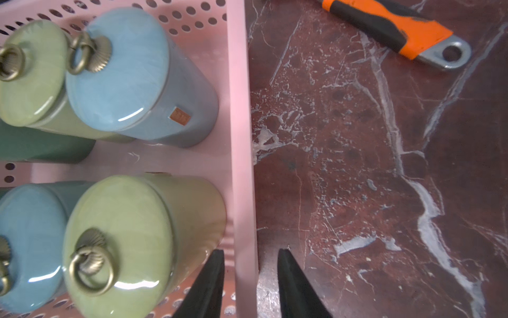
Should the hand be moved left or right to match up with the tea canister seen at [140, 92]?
left
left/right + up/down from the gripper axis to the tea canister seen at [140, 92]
left 6.4 centimeters, up 7.3 centimeters
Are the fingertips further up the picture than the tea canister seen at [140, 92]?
no
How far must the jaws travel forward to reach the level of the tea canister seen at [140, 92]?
4.5 centimeters
